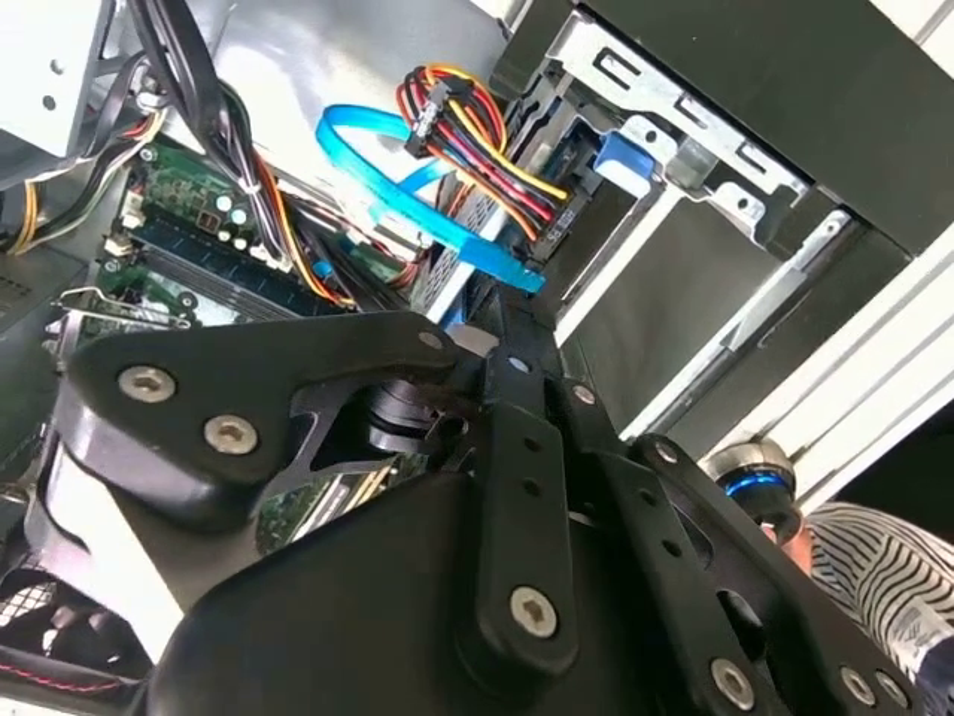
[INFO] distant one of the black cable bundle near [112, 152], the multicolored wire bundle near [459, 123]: the black cable bundle
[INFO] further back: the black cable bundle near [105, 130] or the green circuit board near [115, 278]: the green circuit board
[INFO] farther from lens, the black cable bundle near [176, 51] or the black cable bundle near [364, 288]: the black cable bundle near [364, 288]
